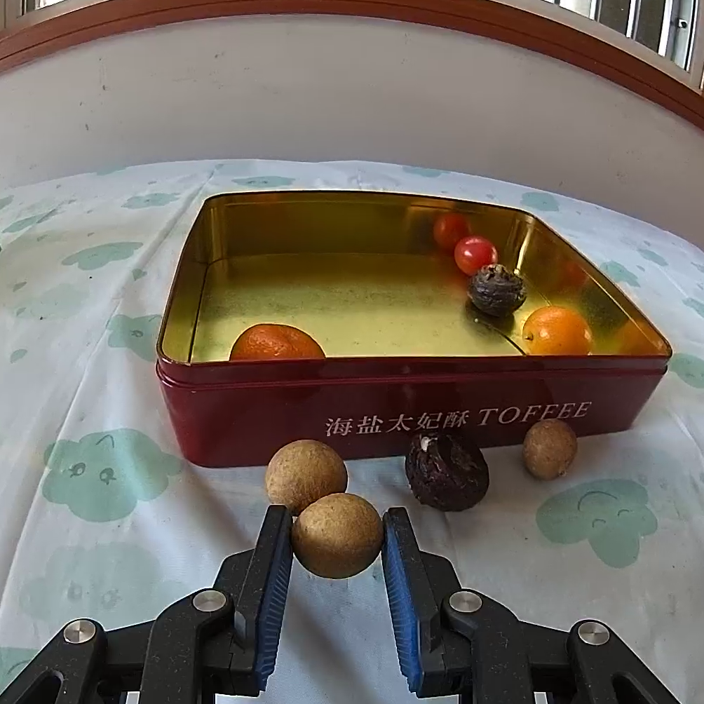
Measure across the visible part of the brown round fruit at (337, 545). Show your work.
Real size ≈ 2.3 cm
Edge pixels: (337, 493), (337, 578)
Apparent size = 578 − 493 = 85 px
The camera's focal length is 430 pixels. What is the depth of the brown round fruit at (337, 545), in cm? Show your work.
Distance = focal length × real size / apparent size = 430 × 2.3 / 85 = 11.6 cm
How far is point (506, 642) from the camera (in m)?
0.065
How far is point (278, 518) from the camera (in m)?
0.111
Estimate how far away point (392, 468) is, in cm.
17.1
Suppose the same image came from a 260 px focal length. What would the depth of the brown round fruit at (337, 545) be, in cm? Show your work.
Distance = focal length × real size / apparent size = 260 × 2.3 / 85 = 7.0 cm
